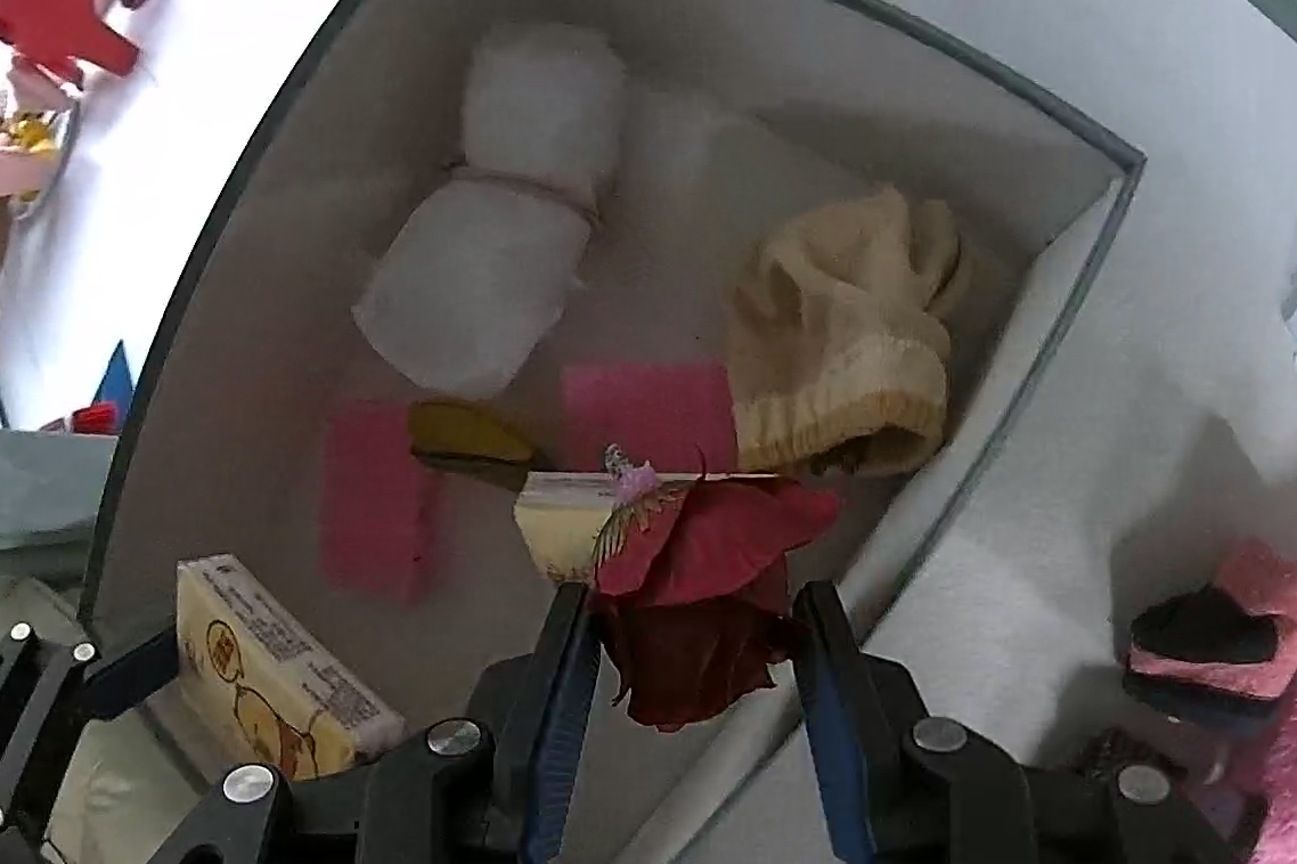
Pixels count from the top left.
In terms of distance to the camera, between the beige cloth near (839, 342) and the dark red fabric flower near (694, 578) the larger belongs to the beige cloth.
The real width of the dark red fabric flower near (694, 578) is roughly 3.3 cm.
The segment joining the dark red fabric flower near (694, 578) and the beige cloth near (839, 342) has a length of 8.1 cm.
